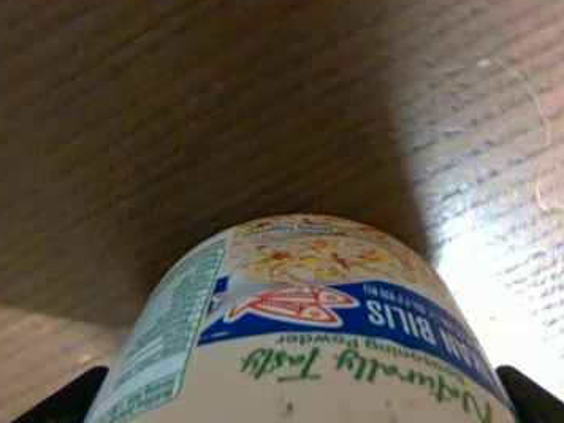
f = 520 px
Tell me if point 409,327 is farther away than point 273,59. (yes/no)
no
the depth at point 21,373? Round it.
4 in
Of the two, point 545,230 and point 178,3, which one is farther back?
point 545,230
Estimate how far point 273,59 lies from point 21,373 in the physical scene. Round it.
3 in
